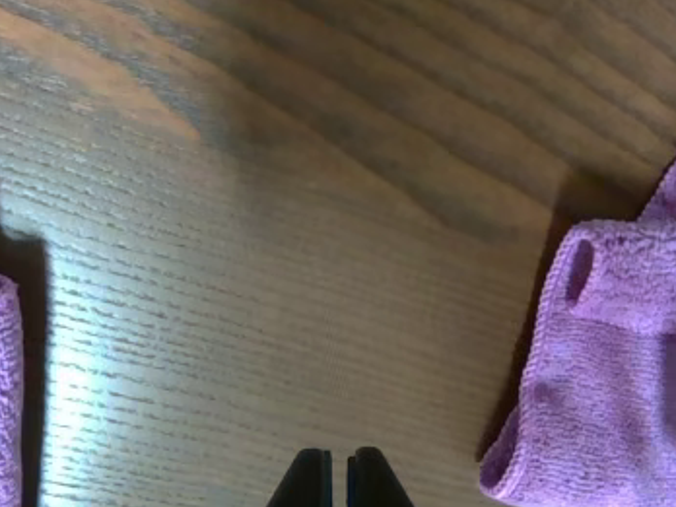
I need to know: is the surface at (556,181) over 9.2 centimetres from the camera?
Yes
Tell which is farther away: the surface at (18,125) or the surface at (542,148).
The surface at (542,148)
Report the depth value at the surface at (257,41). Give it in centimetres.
17.1 centimetres
